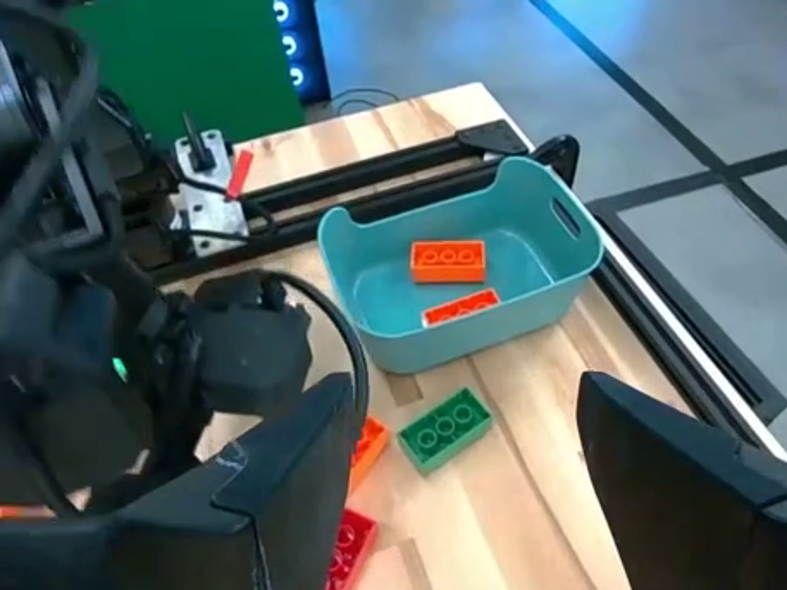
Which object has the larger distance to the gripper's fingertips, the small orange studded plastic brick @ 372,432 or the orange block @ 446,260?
the orange block
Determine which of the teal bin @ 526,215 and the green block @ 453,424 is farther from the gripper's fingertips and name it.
the teal bin
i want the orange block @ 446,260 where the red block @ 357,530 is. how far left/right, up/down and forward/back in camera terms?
6.3 cm to the left; 18.6 cm down; 13.8 cm back
